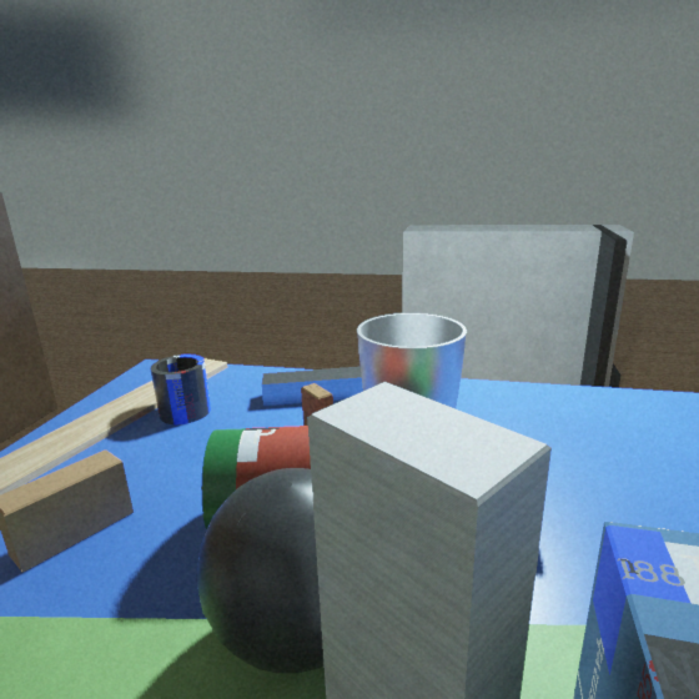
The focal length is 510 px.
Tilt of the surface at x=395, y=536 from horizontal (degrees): 90
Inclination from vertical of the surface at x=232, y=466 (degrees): 50
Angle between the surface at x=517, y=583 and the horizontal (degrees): 90
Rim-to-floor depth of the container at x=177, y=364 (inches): 1.2
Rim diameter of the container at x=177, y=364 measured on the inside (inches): 1.1
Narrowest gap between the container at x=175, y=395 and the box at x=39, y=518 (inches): 3.2
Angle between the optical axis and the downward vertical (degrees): 69
